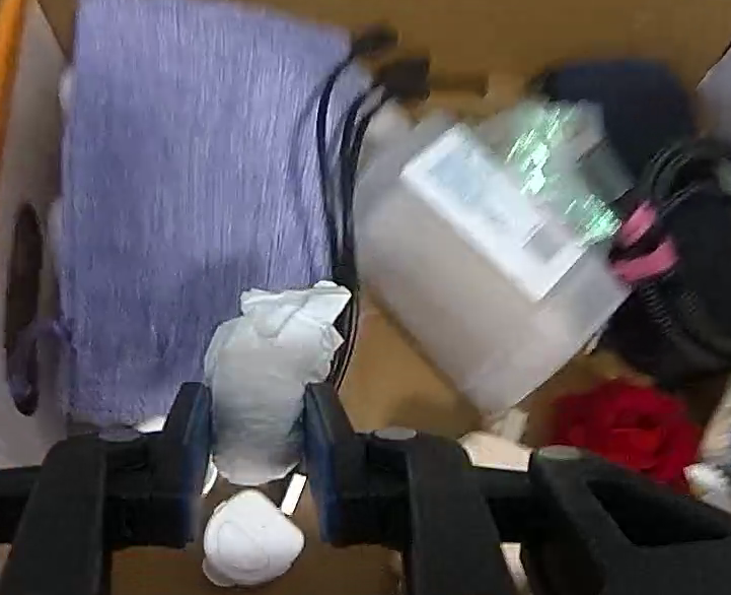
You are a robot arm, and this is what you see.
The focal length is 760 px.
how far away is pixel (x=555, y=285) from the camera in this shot approx. 21.4 cm
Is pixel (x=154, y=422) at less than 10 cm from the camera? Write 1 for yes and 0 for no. 0
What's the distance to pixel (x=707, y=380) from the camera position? approx. 26.5 cm
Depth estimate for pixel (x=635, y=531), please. approx. 8.8 cm
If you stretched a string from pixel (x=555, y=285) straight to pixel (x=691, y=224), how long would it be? approx. 8.8 cm
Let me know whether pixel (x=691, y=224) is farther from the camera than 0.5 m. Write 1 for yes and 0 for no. 0
